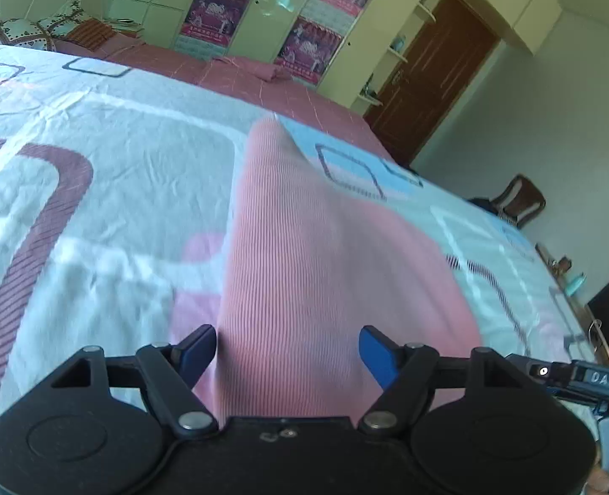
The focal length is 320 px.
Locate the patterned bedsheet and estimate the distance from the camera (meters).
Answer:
(106,159), 0.225 meters

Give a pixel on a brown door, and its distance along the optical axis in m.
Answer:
(435, 66), 2.585 m

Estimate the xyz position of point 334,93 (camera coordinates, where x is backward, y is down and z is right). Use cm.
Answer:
(-229.6, -122.8, 25.3)

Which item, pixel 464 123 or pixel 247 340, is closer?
pixel 247 340

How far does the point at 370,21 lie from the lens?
1874mm

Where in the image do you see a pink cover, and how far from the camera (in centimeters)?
(255,79), 141.5 centimeters

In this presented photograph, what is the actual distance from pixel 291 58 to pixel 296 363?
2.403 m

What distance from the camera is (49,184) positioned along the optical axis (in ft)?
0.577

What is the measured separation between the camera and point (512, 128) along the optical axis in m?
2.268

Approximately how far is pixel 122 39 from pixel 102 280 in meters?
1.818

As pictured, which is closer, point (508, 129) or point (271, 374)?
point (271, 374)

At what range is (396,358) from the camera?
10.4cm

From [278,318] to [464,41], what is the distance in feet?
11.478

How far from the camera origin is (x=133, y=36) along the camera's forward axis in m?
1.517

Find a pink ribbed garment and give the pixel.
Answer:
(297, 244)

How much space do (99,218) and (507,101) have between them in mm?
3352

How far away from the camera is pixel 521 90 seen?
218.8 centimetres

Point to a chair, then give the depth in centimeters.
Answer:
(519, 199), 205.9 centimeters

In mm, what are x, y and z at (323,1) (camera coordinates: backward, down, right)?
(-1742, -1762, 157)

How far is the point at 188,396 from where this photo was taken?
66 millimetres

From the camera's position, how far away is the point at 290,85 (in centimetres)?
162.3

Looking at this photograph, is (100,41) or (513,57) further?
(513,57)
